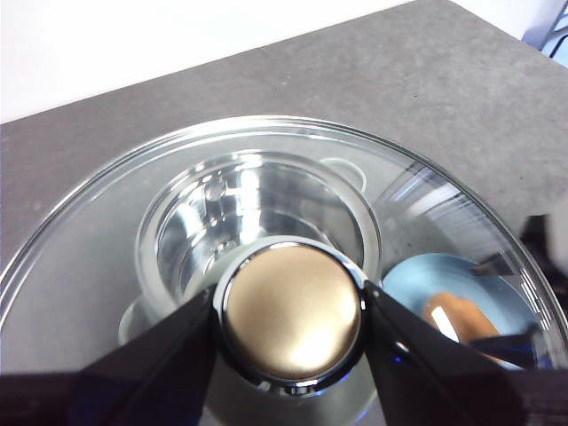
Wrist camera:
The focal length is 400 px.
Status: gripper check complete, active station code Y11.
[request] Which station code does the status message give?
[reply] Station code Y11
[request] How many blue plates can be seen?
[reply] There is one blue plate.
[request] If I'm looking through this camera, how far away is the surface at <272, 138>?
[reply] 20.1 cm
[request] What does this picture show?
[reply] A wide-angle view looks down on a dark grey surface with a shiny metal bowl and a blue plate holding an orange-brown item, with a round tan-faced object in front.
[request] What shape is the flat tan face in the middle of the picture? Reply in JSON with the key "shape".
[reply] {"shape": "round"}
